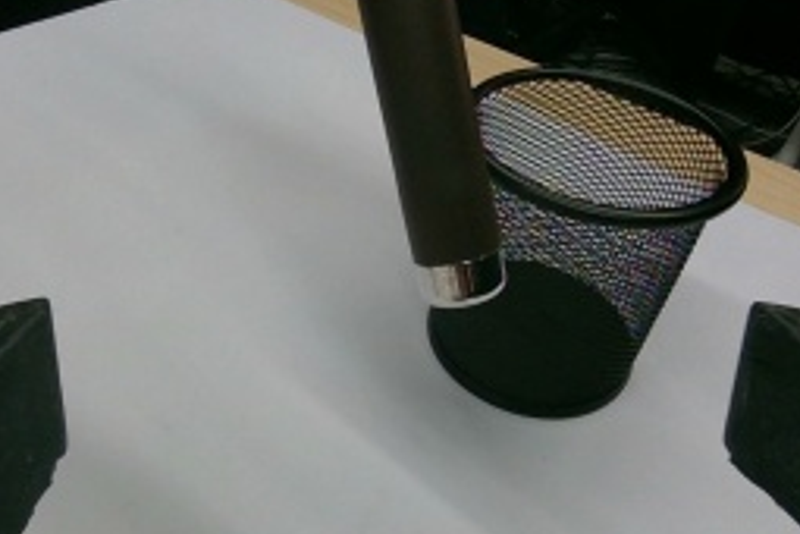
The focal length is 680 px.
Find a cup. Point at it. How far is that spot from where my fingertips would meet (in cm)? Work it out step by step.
Where the fingertips would meet: pixel (385, 318), depth ≈ 11.2 cm
Cup: pixel (616, 168), depth ≈ 25.4 cm
Ahead = object depth - fingertip depth = 25.4 - 11.2 = 14.2 cm
Right of the fingertips ≈ 9.7 cm
Down from the fingertips ≈ -4.8 cm
Straight-line distance = √(ahead² + right² + down²) = √(14.2² + 9.7² + (-4.8)²) = 17.9 cm
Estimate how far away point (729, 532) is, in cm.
22.3
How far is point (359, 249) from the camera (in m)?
0.319
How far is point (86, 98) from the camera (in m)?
0.406
